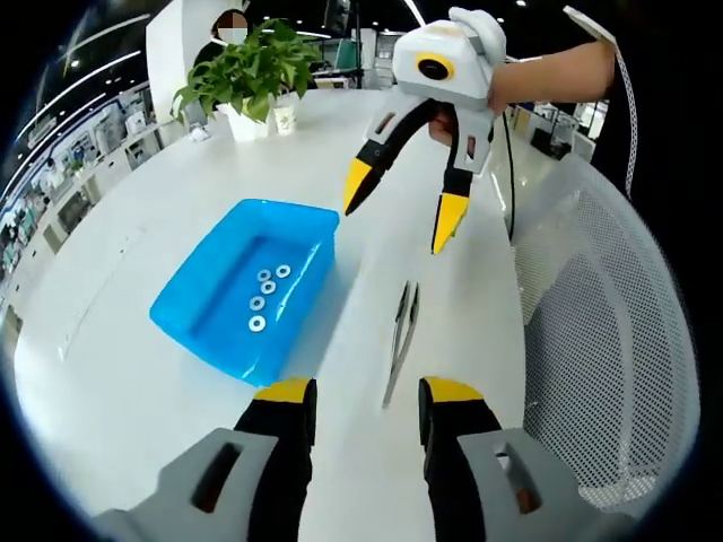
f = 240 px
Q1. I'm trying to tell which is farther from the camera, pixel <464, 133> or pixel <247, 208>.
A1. Pixel <247, 208>

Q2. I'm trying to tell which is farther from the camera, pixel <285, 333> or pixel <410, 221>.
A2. Pixel <410, 221>

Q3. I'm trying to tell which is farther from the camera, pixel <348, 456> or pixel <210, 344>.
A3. Pixel <210, 344>

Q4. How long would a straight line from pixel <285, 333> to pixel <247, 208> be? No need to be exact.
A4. 153 mm

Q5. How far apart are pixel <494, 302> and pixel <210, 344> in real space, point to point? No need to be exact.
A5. 281 mm

